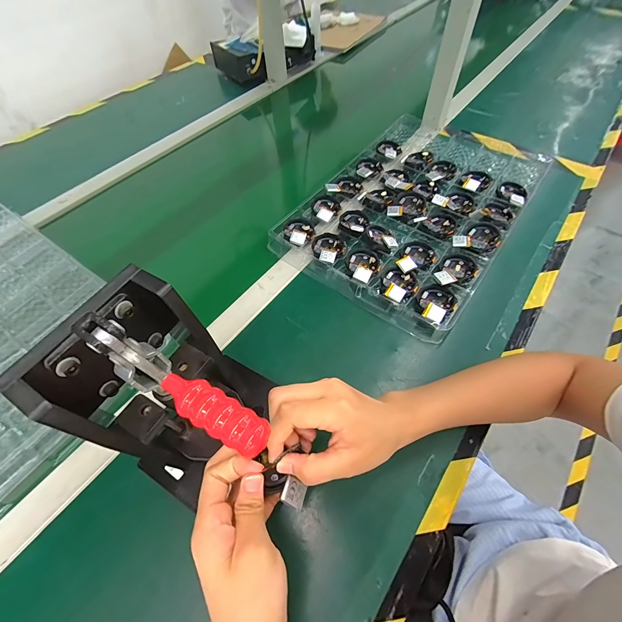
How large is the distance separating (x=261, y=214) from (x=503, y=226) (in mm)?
815

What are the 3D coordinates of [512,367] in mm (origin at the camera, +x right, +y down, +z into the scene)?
(204, 57, 311)

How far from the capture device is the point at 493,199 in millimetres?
509

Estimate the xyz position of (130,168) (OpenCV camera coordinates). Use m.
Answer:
(-0.394, -0.311, 0.672)

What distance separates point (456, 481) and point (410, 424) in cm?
10.8

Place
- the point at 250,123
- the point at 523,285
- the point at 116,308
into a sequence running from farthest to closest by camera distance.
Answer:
the point at 250,123 → the point at 523,285 → the point at 116,308

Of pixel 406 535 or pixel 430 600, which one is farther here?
pixel 430 600

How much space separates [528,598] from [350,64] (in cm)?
172.5

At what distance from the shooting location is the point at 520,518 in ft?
1.297

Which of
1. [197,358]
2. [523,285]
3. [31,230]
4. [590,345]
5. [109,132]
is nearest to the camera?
[197,358]

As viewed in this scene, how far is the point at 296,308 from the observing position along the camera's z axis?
0.423m

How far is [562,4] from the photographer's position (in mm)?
892

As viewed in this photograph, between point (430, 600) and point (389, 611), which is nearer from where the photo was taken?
point (389, 611)

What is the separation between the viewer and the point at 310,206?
521 mm

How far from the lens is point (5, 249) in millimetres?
483

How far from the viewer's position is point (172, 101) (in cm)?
78.7

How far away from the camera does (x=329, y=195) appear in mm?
536

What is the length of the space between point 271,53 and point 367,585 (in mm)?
1026

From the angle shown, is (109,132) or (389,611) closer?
(389,611)

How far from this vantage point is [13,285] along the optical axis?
449 millimetres

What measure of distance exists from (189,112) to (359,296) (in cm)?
73.1

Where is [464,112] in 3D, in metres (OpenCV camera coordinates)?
(0.348, -0.449, 0.696)

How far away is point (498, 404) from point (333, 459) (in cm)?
17.6
